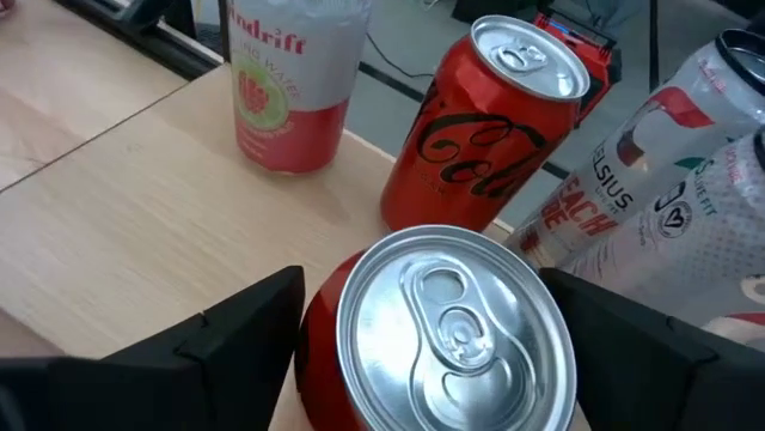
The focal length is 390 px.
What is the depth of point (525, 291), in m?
0.09
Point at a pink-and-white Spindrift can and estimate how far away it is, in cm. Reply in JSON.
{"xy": [291, 73], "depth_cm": 17.6}
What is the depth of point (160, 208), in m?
0.21
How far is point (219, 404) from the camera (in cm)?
6.3
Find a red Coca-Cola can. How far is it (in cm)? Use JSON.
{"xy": [489, 129], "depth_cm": 15.3}
